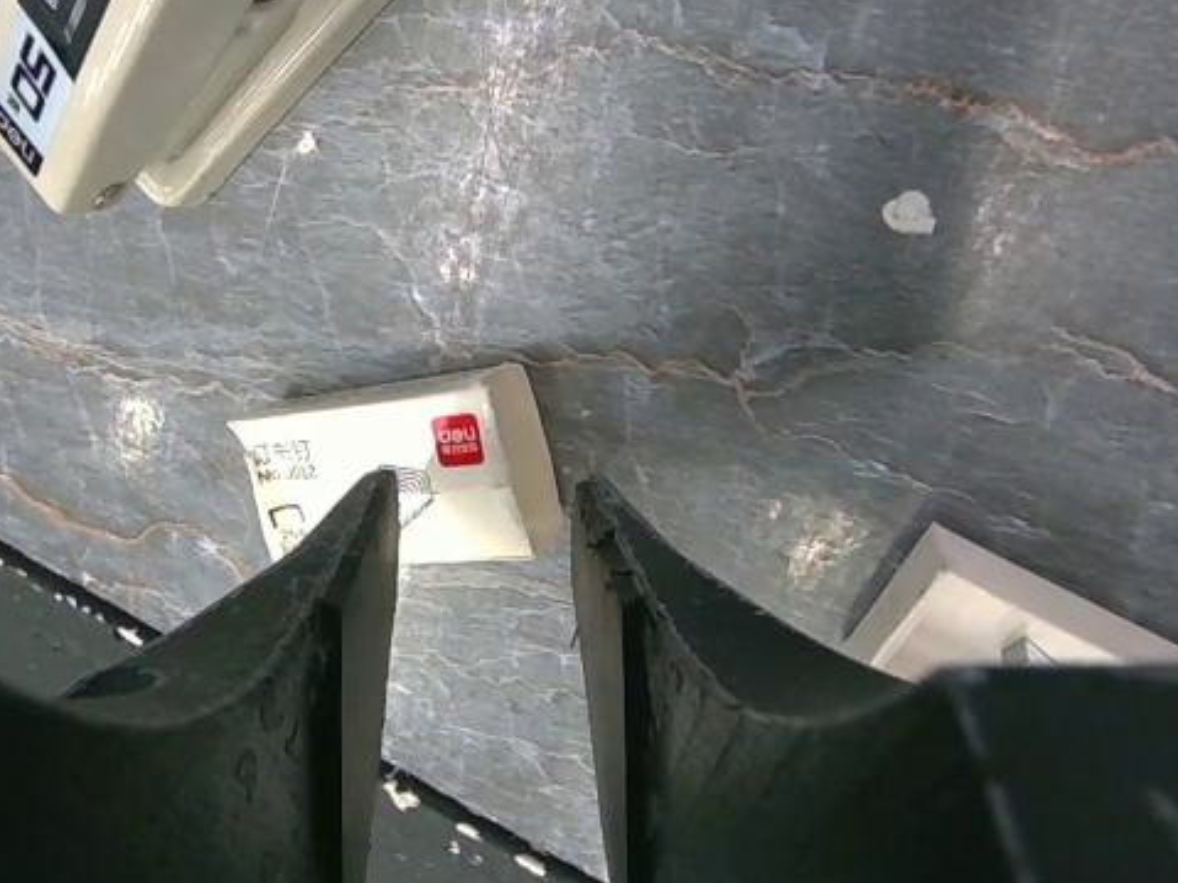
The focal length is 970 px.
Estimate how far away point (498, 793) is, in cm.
20.5
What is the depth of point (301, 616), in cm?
9.1
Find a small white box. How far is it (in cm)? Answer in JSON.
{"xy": [463, 443], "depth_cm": 15.8}
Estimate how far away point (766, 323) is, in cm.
15.0
